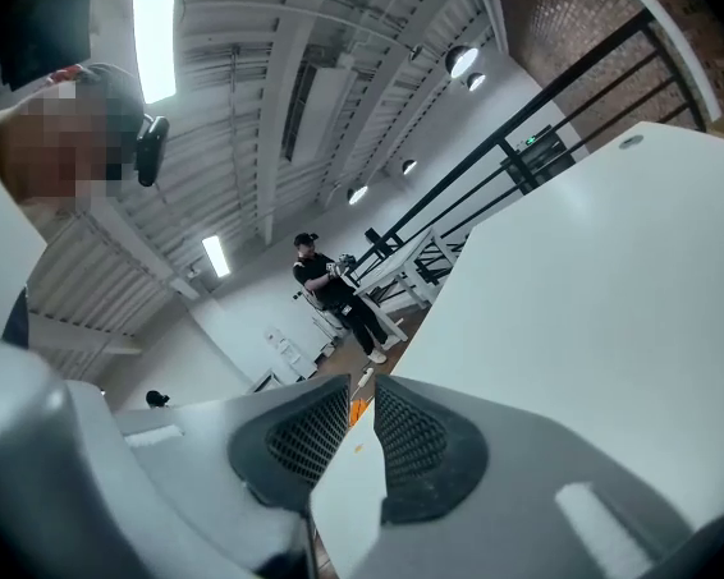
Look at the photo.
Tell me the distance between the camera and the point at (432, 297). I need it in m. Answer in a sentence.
The camera is 1.22 m from the point at (432, 297).
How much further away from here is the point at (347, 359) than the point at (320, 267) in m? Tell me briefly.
0.94 m farther.
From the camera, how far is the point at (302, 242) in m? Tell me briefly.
Roughly 1.78 m from the viewpoint.
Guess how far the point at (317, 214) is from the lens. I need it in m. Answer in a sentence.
That's 4.34 m.
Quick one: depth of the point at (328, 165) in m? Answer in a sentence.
It's 3.43 m away.
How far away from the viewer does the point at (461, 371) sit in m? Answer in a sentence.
The depth is 0.21 m.
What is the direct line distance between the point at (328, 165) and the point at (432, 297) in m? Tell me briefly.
roughly 3.55 m
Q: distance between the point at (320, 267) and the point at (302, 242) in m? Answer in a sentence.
They're about 0.30 m apart.
